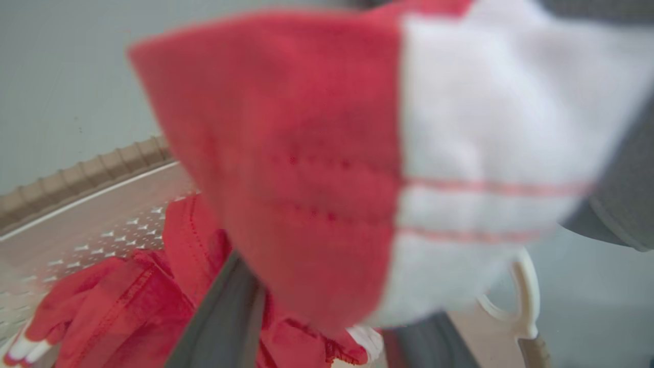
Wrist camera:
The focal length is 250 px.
**Find the distance between point (165, 161) and the camera. I need it in cm.**
11.5 centimeters.

**Of point (116, 96) and point (81, 240), which has the smaller depth?**
Point (81, 240).

**Depth of point (120, 337) from the viewer in cm?**
12.3 centimeters.

